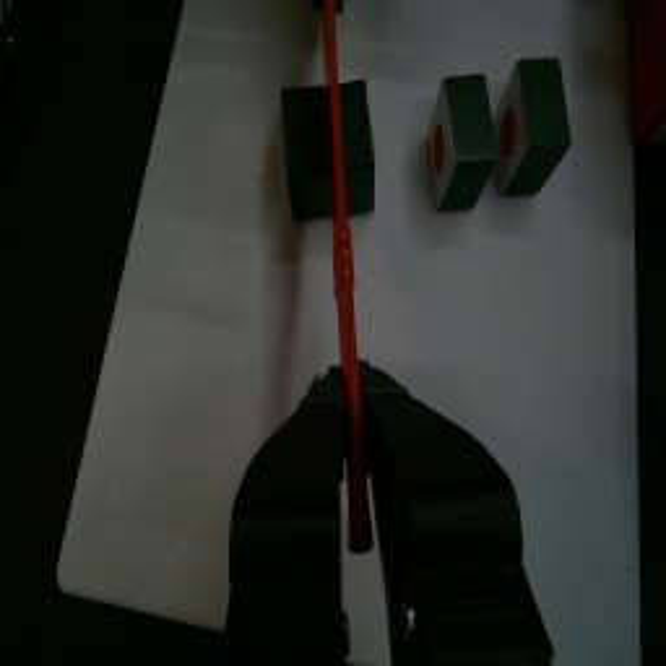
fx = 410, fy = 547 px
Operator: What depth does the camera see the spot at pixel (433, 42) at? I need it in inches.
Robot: 9.6 inches, roughly.
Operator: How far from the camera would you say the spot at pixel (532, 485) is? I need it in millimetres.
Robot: It's 197 millimetres away.
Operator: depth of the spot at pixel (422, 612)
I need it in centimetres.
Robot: 7.0 centimetres from the camera.
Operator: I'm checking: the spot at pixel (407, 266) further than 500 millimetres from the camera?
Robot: no
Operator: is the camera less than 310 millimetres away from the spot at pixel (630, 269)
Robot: yes
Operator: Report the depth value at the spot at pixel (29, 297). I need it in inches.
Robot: Estimated at 8.7 inches.
